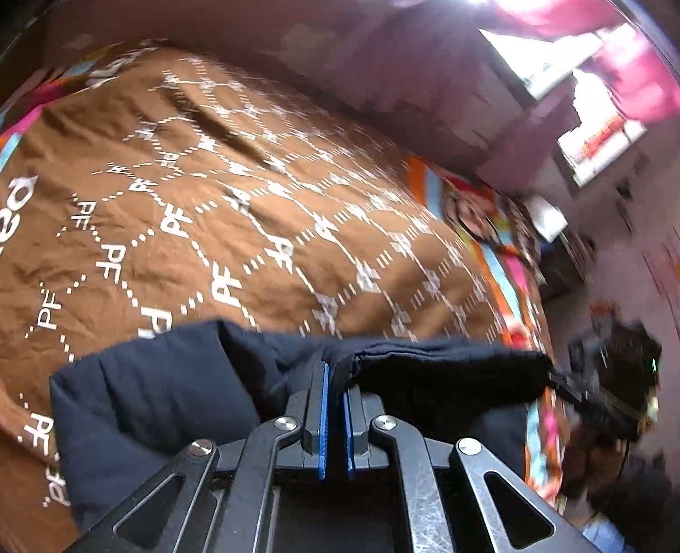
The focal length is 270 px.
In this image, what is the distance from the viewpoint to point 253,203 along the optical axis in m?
0.268

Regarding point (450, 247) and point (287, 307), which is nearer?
point (287, 307)

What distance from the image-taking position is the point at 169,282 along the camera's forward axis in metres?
0.180

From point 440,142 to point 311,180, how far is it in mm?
731

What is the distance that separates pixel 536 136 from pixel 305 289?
118.3 cm

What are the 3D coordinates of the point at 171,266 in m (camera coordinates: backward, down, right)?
(-0.186, -0.011, -0.132)

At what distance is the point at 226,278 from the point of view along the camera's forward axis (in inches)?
8.36

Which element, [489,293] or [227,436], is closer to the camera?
[227,436]

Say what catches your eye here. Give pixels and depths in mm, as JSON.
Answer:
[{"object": "dark navy padded garment", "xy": [169, 391], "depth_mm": 114}, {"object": "brown bedspread", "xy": [257, 205], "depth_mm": 271}]

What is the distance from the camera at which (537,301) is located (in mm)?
900

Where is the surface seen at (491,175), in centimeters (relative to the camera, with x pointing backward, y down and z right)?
(-98.0, -43.9, 64.2)

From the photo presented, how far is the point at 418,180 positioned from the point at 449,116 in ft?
1.116

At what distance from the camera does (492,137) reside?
2.872ft

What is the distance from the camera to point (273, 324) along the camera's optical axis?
22.6cm

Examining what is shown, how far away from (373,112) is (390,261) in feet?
1.932

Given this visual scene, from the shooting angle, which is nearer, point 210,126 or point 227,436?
point 227,436

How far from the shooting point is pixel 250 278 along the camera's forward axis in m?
0.227

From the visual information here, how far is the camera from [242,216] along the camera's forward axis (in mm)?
251
